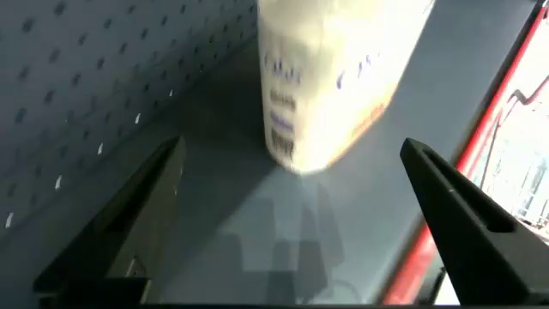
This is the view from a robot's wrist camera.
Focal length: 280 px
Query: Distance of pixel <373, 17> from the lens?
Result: 14.3 cm
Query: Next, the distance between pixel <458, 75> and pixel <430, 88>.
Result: 4.0 cm
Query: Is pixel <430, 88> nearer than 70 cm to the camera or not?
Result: Yes
